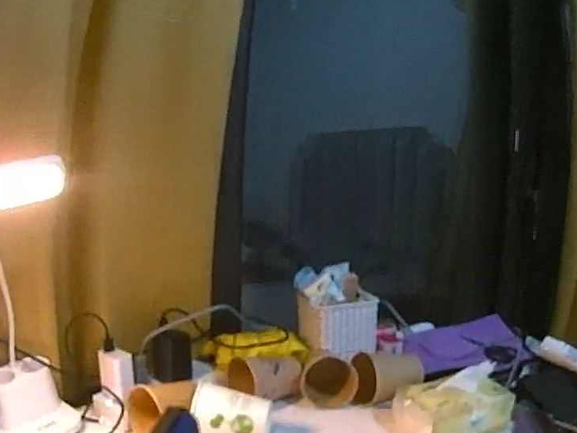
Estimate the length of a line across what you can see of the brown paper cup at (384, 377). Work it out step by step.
Real span ~ 8.8 cm
Edge pixels: (357, 377), (423, 377)
Span in the image = 423 - 357 = 66 px
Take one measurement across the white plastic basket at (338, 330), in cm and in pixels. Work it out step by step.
Real span ~ 11.5 cm
Edge pixels: (298, 328), (375, 324)
Span in the image = sqrt((375 - 298)**2 + (328 - 324)**2) = 77 px
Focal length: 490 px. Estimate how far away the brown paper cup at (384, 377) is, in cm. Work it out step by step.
Depth = focal length * real span / span in the image = 490 * 8.8 / 66 = 65.3 cm
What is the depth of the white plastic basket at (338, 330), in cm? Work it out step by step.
Depth = focal length * real span / span in the image = 490 * 11.5 / 77 = 73.2 cm
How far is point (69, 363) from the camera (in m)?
0.539
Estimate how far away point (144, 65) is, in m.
0.502
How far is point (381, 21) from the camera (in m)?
0.929
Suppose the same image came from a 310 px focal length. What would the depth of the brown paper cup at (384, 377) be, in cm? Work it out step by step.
Depth = focal length * real span / span in the image = 310 * 8.8 / 66 = 41.3 cm
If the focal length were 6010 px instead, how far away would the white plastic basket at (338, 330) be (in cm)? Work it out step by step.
Depth = focal length * real span / span in the image = 6010 * 11.5 / 77 = 897.6 cm
